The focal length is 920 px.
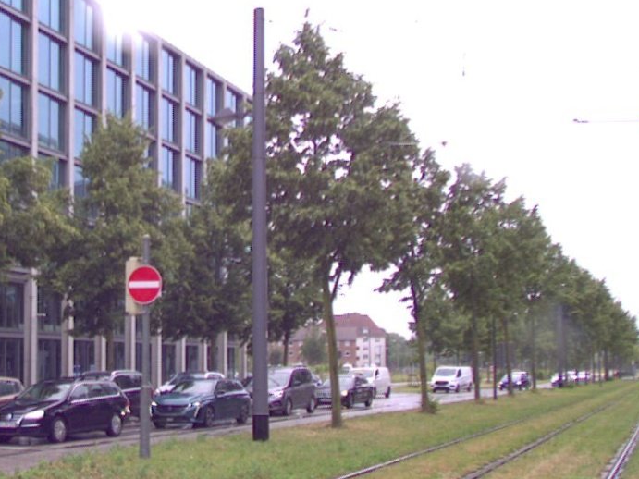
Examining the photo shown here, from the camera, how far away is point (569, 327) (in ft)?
256

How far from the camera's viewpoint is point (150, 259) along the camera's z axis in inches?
1559

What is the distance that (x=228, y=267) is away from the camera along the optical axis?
47.3 meters

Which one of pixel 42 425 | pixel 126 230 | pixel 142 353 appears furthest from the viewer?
pixel 142 353

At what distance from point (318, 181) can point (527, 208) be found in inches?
1312

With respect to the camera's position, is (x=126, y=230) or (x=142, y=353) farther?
(x=142, y=353)

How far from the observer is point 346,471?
14.8 m

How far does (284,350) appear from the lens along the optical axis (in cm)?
5659

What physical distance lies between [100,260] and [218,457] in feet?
79.4

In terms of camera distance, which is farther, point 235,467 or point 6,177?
point 6,177

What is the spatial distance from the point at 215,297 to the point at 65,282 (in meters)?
12.0

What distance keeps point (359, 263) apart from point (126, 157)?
15955 mm

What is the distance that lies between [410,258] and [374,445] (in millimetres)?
13390

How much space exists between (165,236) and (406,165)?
17.1 metres

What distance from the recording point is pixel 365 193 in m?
21.9

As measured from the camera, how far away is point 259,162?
764 inches

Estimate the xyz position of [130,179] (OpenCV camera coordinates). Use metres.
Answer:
(-7.37, -2.38, 36.35)

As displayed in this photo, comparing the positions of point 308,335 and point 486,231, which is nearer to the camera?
point 486,231

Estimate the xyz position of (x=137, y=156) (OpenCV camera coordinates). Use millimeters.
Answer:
(-7280, -3300, 37126)

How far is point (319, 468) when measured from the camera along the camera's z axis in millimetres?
15167

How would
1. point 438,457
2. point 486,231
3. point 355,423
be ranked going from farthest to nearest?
point 486,231 > point 355,423 > point 438,457

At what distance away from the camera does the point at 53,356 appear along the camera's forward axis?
5701cm

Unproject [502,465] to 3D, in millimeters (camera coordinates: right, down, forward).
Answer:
(3051, 3780, 16712)
